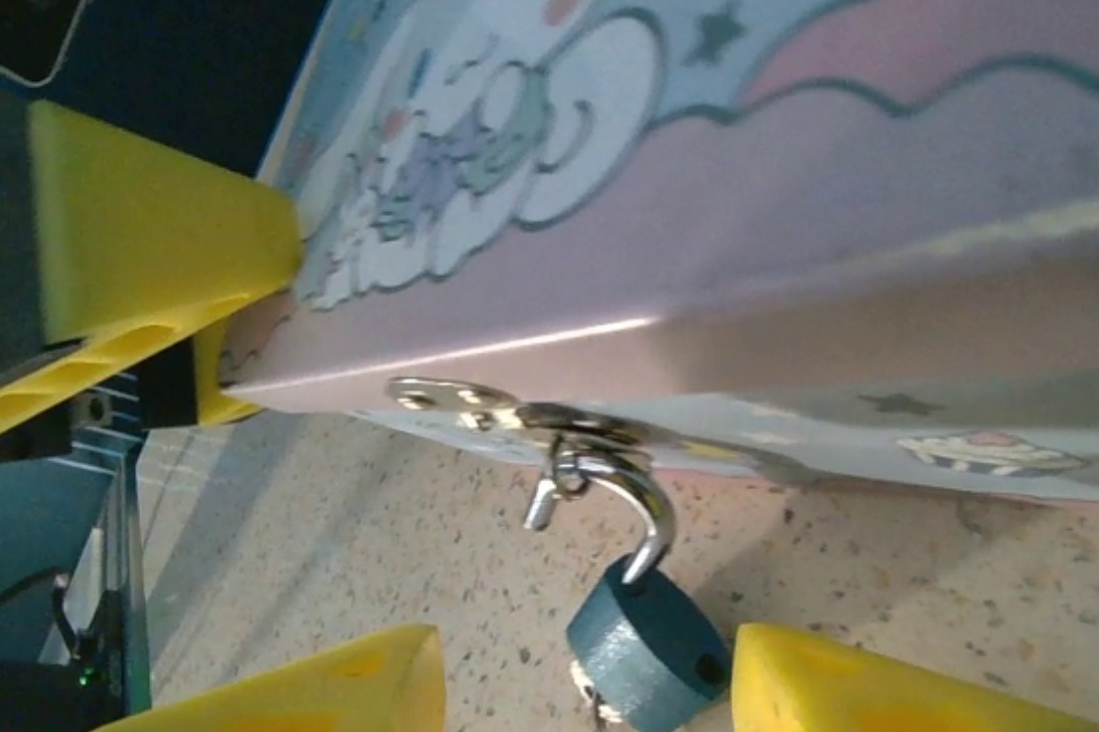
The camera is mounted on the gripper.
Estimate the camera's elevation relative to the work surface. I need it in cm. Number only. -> 10.7
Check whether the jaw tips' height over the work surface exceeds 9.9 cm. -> No
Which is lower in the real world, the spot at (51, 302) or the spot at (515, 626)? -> spot at (515, 626)
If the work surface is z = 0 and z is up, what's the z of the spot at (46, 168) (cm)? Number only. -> 11.1
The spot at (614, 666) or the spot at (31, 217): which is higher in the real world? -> spot at (31, 217)
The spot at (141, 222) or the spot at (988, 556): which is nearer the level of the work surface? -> spot at (988, 556)
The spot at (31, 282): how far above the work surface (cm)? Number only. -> 10.8
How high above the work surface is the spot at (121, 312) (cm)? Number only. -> 9.7
